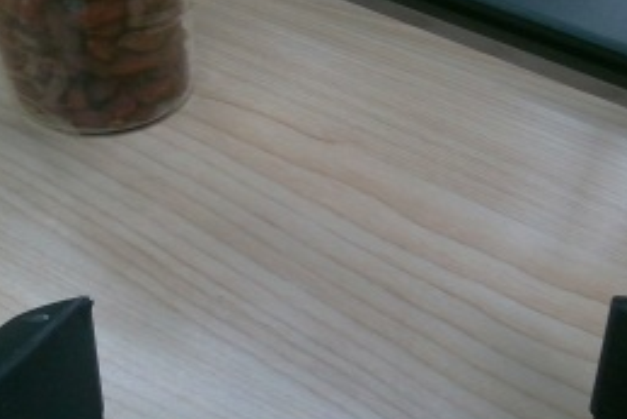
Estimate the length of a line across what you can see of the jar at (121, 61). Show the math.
True size ≈ 5.5 cm
Edges: (3, 61), (187, 61)
Size in the image = 187 - 3 = 184 px
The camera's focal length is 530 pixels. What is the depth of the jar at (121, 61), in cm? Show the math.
Depth = focal length · true size / size in the image = 530 · 5.5 / 184 = 15.8 cm
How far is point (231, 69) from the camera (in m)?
0.20
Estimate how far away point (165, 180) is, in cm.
16.4
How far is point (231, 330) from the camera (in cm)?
13.7
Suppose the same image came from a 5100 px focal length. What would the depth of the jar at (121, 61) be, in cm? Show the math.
Depth = focal length · true size / size in the image = 5100 · 5.5 / 184 = 152.4 cm
